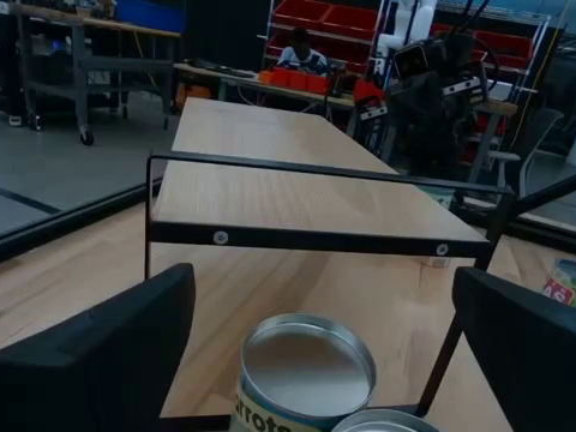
Along the camera's viewing axis, pixel (378,209) is 25.7 centimeters out.
Pixel (378,209) and pixel (487,282) are 16.6 centimeters apart.
The range from the camera to pixel (349,29) is 421.8 centimeters.
From the lens, pixel (196,17) is about 400.3 centimeters away.
The Euclidean distance from pixel (297,127) to pixel (196,17) measures 413.6 centimeters.
The camera is separated from pixel (449,264) by 53.0 centimeters.
distance from pixel (349,29) to pixel (449,264) is roughly 426.7 centimeters
Of the pair pixel (487,282) and pixel (406,34), the one farther out is pixel (406,34).
